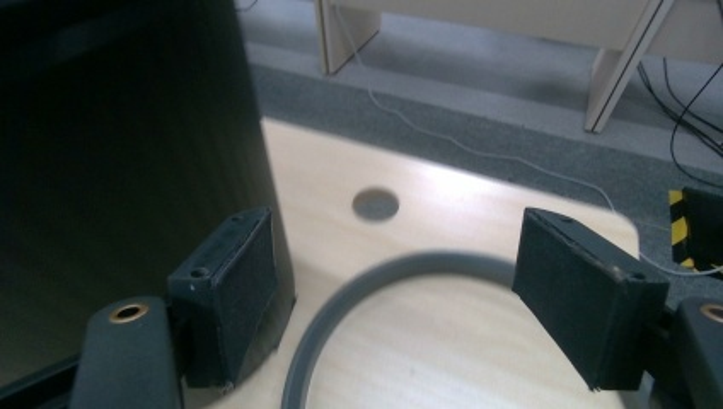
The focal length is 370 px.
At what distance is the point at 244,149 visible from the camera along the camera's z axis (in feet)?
0.58

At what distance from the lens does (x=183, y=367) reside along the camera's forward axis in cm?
6.6

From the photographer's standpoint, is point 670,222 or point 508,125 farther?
point 508,125

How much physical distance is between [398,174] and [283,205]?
5.20 inches

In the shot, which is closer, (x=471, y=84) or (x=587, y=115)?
(x=587, y=115)

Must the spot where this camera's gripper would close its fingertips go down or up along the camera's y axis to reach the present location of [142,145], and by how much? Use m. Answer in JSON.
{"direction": "up", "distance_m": 0.027}

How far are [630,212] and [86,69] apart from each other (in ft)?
4.75

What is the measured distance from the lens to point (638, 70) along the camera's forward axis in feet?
5.73

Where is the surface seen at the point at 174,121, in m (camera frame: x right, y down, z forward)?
(-0.068, -0.030, 0.134)

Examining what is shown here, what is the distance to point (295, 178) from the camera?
0.42m

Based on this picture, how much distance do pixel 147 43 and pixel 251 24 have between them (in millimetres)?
2398

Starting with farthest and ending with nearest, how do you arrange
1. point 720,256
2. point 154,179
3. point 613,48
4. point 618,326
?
point 613,48, point 720,256, point 154,179, point 618,326

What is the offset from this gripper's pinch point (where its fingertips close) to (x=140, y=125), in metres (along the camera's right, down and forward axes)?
(-0.083, -0.033, 0.012)

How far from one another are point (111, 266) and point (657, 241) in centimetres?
139.6

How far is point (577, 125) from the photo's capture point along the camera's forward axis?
59.12 inches

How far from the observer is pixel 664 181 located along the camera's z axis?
1.28 m

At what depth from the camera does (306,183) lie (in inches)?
16.48

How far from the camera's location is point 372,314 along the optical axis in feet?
1.02

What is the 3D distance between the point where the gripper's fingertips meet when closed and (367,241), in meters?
0.25

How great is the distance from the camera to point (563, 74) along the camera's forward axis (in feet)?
5.81

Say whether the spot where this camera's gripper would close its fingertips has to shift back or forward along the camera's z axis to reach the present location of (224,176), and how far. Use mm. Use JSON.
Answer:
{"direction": "forward", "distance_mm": 56}

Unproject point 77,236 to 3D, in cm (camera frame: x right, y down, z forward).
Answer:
(-9.6, 1.1, 12.5)

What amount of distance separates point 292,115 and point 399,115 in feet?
1.50

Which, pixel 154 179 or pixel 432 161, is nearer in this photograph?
pixel 154 179

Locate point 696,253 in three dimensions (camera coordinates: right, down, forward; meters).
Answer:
(0.983, 0.141, 1.079)

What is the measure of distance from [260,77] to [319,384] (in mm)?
1763

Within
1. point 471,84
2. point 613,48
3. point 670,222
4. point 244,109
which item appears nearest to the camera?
point 244,109
